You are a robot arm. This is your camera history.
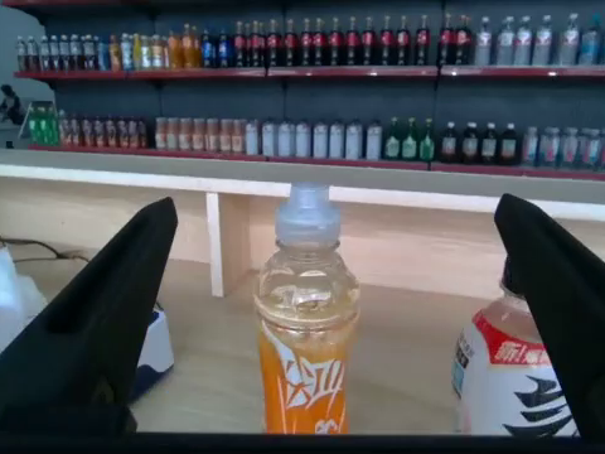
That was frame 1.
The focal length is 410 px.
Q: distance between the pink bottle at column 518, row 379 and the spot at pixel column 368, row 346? 30.5 cm
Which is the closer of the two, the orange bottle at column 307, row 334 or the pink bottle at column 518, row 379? the pink bottle
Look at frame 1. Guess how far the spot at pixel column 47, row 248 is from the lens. 78.2 cm
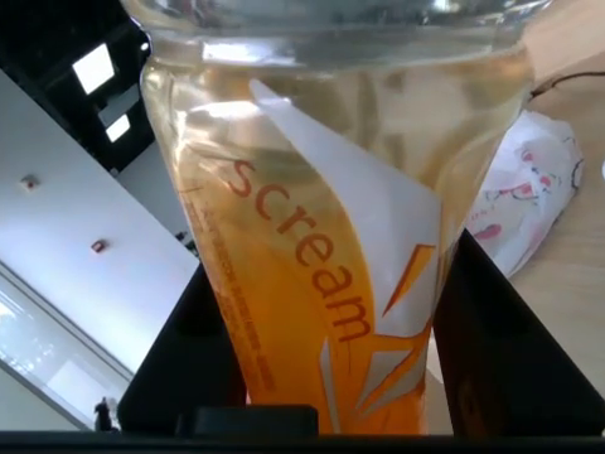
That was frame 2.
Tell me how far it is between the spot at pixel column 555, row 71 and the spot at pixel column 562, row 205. 40.8 cm
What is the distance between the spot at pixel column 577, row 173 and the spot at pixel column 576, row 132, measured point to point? 10.9 cm
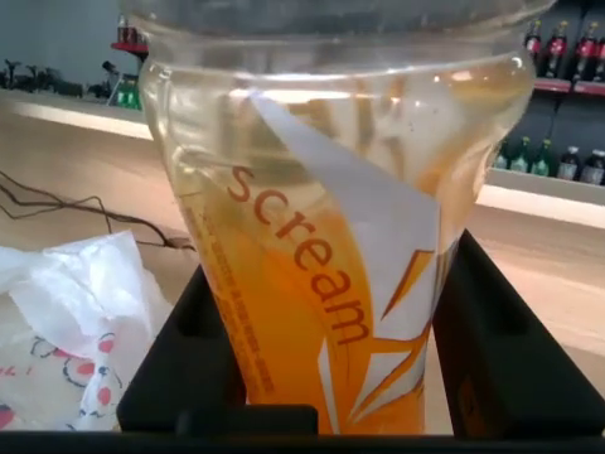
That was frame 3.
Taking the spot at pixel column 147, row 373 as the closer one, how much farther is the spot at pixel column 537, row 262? 36.1 cm
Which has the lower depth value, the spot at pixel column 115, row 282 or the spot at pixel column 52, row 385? the spot at pixel column 52, row 385
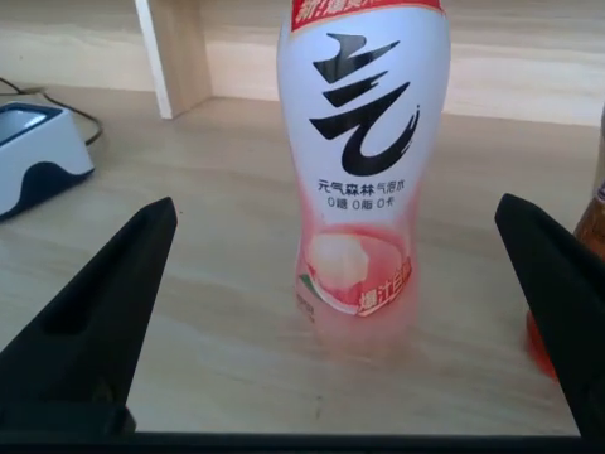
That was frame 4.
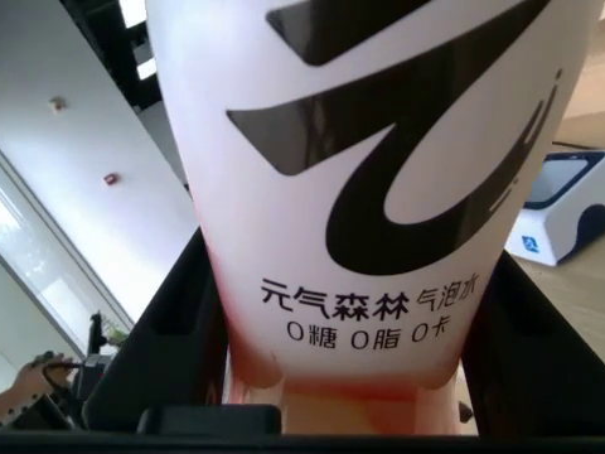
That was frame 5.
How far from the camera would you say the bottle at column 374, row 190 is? 5.8 cm
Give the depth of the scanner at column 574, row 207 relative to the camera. 37.7 cm
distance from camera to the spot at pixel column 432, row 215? 6.1 cm
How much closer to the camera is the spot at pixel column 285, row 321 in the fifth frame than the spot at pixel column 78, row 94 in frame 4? 60.2 cm
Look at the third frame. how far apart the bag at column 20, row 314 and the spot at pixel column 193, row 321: 39.8 cm
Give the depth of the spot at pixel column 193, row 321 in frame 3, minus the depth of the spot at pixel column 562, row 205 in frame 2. -27.9 cm
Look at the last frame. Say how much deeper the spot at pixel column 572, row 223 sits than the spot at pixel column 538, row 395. 31.2 cm
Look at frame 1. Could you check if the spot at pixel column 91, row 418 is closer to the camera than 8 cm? yes
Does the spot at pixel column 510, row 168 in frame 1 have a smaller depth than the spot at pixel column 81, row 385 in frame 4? no
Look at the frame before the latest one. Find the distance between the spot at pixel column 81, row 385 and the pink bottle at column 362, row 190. 11.1 cm
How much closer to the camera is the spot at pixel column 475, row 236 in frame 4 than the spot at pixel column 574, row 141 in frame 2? 10.1 cm
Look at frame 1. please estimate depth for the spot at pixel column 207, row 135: 215.6 cm
